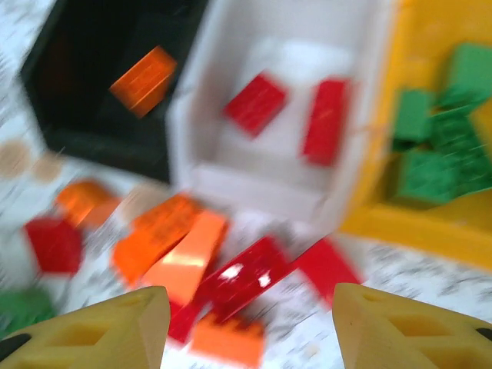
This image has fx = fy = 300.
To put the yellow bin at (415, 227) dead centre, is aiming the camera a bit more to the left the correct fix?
no
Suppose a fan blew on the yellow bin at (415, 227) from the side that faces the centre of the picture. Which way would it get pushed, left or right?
right
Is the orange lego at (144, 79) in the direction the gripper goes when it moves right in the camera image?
no
